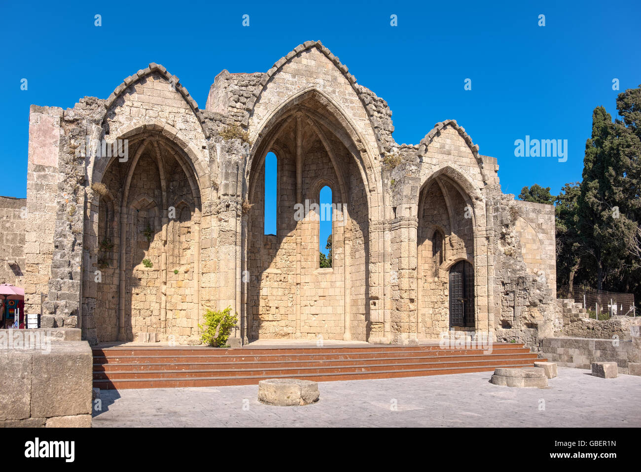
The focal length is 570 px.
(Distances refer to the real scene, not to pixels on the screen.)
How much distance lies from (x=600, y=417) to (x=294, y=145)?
13.8 metres

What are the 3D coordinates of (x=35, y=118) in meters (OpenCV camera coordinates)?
(-7.10, -2.94, 14.19)

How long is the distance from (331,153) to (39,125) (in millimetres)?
8673

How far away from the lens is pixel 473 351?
597 inches

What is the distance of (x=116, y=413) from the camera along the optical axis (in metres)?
7.56

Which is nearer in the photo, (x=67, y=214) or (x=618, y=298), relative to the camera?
(x=67, y=214)

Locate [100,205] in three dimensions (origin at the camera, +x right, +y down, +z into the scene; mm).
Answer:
(-6263, -879, 16234)

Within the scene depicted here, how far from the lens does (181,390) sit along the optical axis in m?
10.0

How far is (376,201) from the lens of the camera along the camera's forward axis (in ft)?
57.6

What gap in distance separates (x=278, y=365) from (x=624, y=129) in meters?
22.2

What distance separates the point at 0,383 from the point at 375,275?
1301 centimetres

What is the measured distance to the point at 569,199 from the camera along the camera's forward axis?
3438 cm

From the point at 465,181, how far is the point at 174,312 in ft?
33.0

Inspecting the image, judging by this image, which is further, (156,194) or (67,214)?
(156,194)

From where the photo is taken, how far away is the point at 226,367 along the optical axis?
11.8 meters

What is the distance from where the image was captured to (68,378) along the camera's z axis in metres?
5.22

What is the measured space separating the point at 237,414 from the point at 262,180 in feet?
39.8

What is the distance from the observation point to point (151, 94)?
49.1 feet

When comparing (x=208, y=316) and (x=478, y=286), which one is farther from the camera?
(x=478, y=286)

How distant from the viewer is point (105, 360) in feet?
36.6

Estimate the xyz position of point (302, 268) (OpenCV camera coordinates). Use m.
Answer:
(-0.63, 1.09, 19.30)
